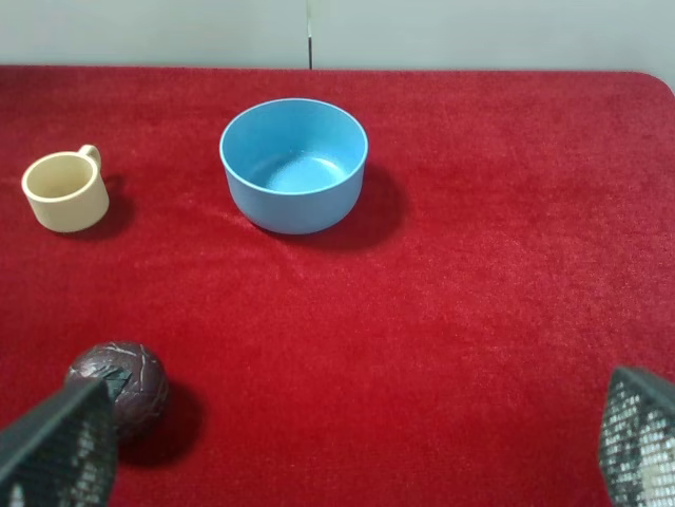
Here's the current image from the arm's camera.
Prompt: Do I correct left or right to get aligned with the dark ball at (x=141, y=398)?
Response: Left

